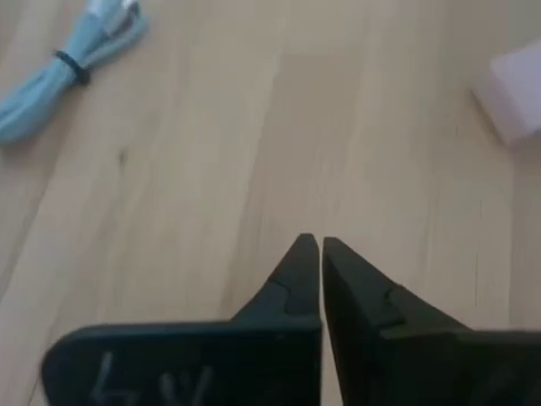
> Estimate the real-world distance between the point at column 271, row 120 and the point at column 422, row 171. A rough figure will do. Tell me briefly.
Best guess: 9 cm.
> Checking: how far is the point at column 253, row 114 from my camera right now? A rough figure will do. Tell me briefly.
About 19 cm.
> Could you estimate how far the point at column 328, row 84 is from the camera? A rough figure will do. Tell me briefly.
Looks like 20 cm.
> Find the depth of the point at column 422, row 171. A rough figure will do. Tell me briefly.
Somewhere near 19 cm.
> whether the point at column 268, row 38 is farther from the viewer than the point at column 425, row 268
Yes.
